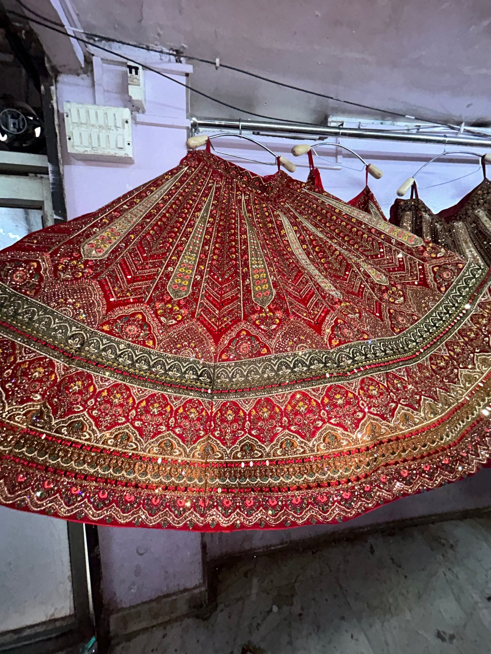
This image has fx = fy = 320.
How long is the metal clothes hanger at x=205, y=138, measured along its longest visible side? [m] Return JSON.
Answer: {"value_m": 0.35}
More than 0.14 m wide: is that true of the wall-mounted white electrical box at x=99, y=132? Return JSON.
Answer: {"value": true}
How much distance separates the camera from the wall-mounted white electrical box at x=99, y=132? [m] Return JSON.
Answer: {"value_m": 1.23}
